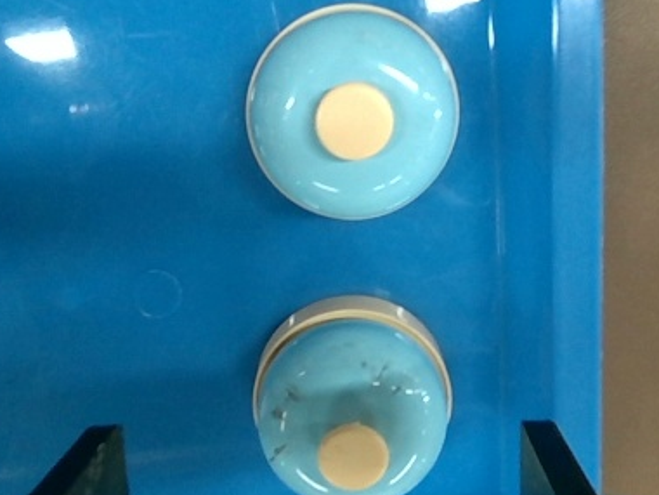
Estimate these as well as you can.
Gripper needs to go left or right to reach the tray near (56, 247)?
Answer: Confirmed: left.
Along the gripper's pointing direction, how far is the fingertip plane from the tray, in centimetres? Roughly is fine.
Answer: I'd say 6 cm.
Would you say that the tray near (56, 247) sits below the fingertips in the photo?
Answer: No.
